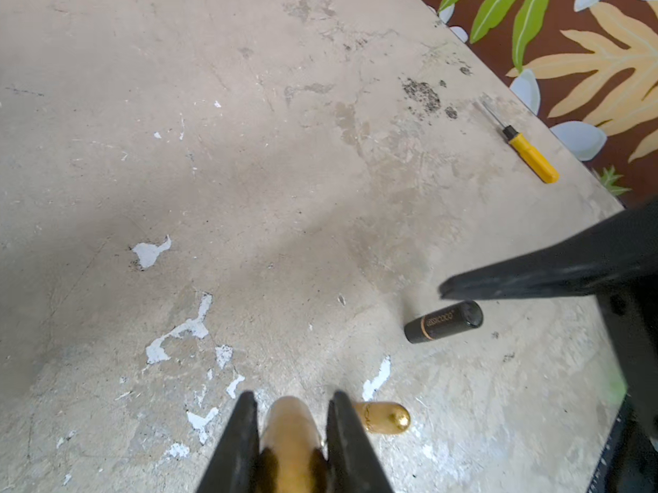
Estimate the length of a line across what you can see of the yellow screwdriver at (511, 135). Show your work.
True size ~ 13.9 cm
Endpoints: (480, 102), (555, 181)
Apparent size = sqrt((555 - 480)**2 + (181 - 102)**2) = 109 px
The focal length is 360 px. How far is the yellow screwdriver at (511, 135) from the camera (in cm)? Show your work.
Distance from the camera = focal length * true size / apparent size = 360 * 13.9 / 109 = 45.9 cm
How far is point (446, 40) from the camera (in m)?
0.561
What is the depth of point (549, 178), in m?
0.473
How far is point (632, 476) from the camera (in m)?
0.327
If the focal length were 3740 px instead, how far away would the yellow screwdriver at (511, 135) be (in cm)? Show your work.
Distance from the camera = focal length * true size / apparent size = 3740 * 13.9 / 109 = 476.9 cm
